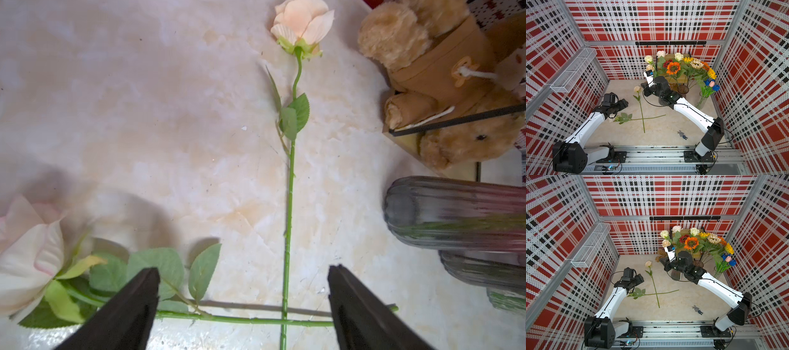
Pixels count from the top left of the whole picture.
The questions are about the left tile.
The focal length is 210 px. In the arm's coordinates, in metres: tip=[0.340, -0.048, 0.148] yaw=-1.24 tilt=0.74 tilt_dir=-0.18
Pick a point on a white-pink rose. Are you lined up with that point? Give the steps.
White-pink rose: at (10, 266)
Where the gripper would land if lowered straight down: (187, 231)
Offset right in the image ≈ -0.117 m
Offset up in the image ≈ -0.005 m
Image right, in the arm's axes = (cos(yaw), sin(yaw)) = (cos(-1.24), sin(-1.24)) = (0.325, -0.946)
Image up, in the arm's axes = (-sin(yaw), cos(yaw)) = (0.946, 0.325)
Move = offset right * image right + offset up * image up = -0.117 * (0.325, -0.946) + (-0.005) * (0.946, 0.325) = (-0.043, 0.109) m
Goal = tip + move = (0.340, -0.048) + (-0.043, 0.109) = (0.297, 0.061) m
Distance to move = sqrt((-0.043)^2 + 0.109^2) = 0.117 m
Lined up (within 0.02 m)? 0.117 >= 0.02, so no
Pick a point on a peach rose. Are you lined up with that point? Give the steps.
Peach rose: at (302, 24)
Where the gripper would land if lowered straight down: (187, 231)
Offset right in the image ≈ 0.126 m
Offset up in the image ≈ 0.233 m
Image right, in the arm's axes = (cos(yaw), sin(yaw)) = (cos(-1.24), sin(-1.24)) = (0.325, -0.946)
Image up, in the arm's axes = (-sin(yaw), cos(yaw)) = (0.946, 0.325)
Move = offset right * image right + offset up * image up = 0.126 * (0.325, -0.946) + 0.233 * (0.946, 0.325) = (0.261, -0.043) m
Goal = tip + move = (0.340, -0.048) + (0.261, -0.043) = (0.601, -0.091) m
Distance to move = sqrt(0.261^2 + (-0.043)^2) = 0.265 m
Lined up (within 0.02 m)? 0.265 >= 0.02, so no
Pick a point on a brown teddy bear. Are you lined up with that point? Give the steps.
Brown teddy bear: at (435, 68)
Where the gripper would land if lowered straight down: (187, 231)
Offset right in the image ≈ 0.326 m
Offset up in the image ≈ 0.201 m
Image right, in the arm's axes = (cos(yaw), sin(yaw)) = (cos(-1.24), sin(-1.24)) = (0.325, -0.946)
Image up, in the arm's axes = (-sin(yaw), cos(yaw)) = (0.946, 0.325)
Move = offset right * image right + offset up * image up = 0.326 * (0.325, -0.946) + 0.201 * (0.946, 0.325) = (0.296, -0.243) m
Goal = tip + move = (0.340, -0.048) + (0.296, -0.243) = (0.636, -0.291) m
Distance to move = sqrt(0.296^2 + (-0.243)^2) = 0.383 m
Lined up (within 0.02 m)? 0.383 >= 0.02, so no
